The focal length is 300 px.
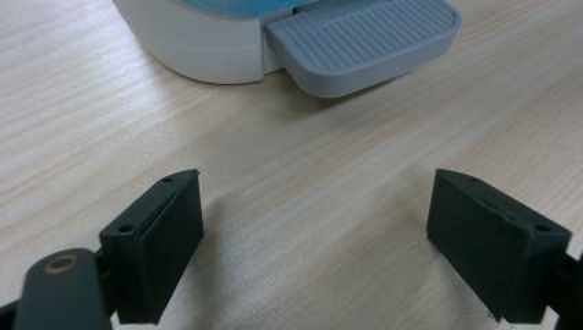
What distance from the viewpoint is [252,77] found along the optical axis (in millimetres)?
135

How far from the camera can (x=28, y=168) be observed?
4.57 inches

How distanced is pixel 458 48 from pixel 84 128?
0.601 feet

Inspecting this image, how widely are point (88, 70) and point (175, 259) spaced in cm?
12.0

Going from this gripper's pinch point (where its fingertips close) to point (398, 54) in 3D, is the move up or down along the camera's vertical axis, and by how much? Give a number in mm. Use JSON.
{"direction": "up", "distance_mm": 47}

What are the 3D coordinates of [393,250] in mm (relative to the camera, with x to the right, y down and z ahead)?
(35, 30, 103)

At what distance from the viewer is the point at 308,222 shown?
0.11 meters

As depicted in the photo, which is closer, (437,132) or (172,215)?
(172,215)

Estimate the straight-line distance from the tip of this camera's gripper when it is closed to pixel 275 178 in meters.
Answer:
0.02

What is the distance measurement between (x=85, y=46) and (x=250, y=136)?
0.342 feet

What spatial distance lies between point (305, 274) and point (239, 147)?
0.183 feet

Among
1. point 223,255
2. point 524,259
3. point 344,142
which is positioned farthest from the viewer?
point 344,142

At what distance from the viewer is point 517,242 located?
0.06 m

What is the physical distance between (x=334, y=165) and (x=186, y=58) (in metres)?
0.08

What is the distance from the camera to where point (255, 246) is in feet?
0.34

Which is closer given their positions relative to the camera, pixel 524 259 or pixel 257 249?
pixel 524 259

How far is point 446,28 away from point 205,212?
11.3 centimetres

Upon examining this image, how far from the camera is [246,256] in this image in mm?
101

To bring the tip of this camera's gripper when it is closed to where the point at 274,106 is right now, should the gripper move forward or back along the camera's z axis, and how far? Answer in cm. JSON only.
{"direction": "forward", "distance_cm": 2.0}

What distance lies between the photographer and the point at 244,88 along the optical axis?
139mm

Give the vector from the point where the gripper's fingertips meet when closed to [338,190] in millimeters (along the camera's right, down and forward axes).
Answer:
(8, 2, 0)

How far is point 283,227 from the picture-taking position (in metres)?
0.11

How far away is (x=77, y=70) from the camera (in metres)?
0.14

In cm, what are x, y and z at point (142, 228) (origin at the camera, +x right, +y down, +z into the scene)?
(-3.1, 1.3, 6.1)

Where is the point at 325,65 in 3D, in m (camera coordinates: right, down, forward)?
(0.012, -0.034, 0.103)

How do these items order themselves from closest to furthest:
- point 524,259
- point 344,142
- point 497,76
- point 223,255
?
1. point 524,259
2. point 223,255
3. point 344,142
4. point 497,76

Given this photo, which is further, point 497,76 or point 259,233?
point 497,76
